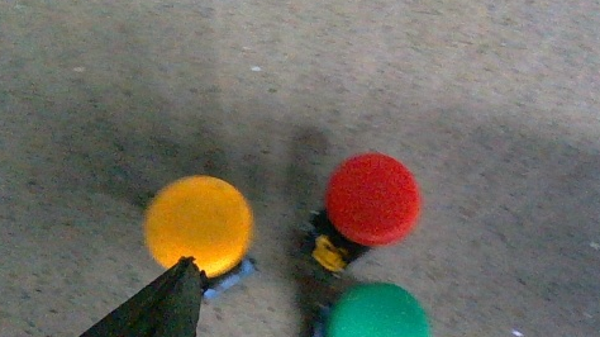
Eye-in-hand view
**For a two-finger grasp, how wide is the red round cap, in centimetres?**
3.6cm.

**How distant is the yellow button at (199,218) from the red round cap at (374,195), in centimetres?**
6.3cm.

